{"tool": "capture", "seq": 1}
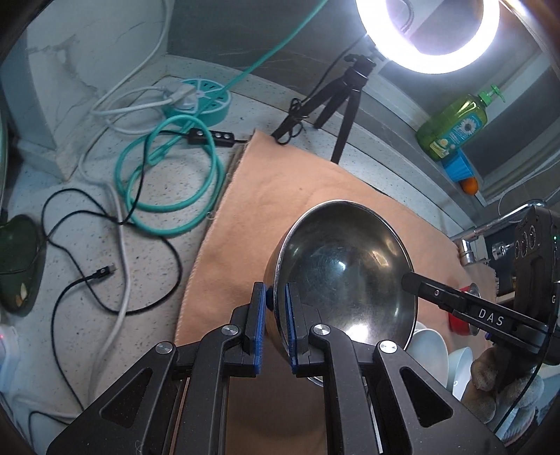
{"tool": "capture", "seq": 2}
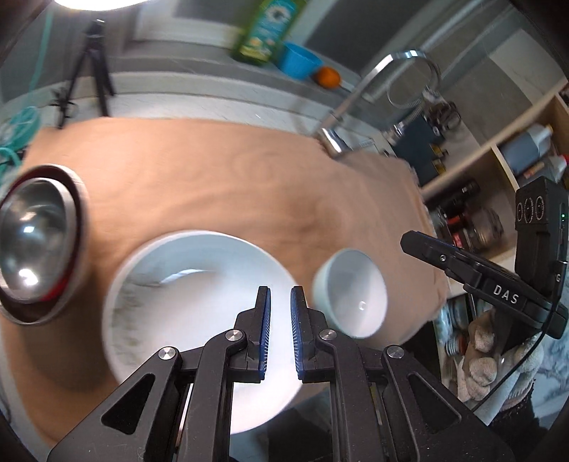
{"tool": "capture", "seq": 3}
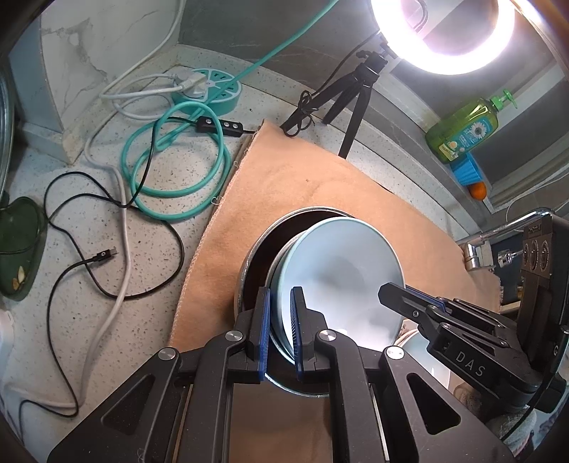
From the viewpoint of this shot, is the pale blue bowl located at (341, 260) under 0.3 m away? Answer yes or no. Yes
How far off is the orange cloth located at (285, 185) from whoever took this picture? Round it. 0.25 m
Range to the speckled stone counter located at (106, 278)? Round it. 0.17 m
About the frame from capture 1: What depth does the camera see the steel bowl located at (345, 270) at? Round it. 0.17 m
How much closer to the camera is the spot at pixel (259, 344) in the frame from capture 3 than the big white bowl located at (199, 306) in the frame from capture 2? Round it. 0.13 m
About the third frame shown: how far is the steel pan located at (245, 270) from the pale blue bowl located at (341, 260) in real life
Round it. 0.08 m
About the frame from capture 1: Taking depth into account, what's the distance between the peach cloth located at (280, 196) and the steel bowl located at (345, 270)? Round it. 0.12 m
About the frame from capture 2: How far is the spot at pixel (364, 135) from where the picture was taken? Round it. 0.66 m
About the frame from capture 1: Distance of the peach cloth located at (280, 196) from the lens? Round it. 0.25 m
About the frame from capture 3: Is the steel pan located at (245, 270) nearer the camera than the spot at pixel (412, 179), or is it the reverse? The steel pan located at (245, 270)
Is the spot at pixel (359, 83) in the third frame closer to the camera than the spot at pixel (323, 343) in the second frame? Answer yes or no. No
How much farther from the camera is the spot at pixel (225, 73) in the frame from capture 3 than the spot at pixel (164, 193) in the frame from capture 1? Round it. 0.07 m
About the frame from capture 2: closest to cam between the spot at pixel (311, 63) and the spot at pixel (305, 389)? The spot at pixel (305, 389)
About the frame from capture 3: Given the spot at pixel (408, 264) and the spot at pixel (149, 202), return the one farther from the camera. The spot at pixel (408, 264)
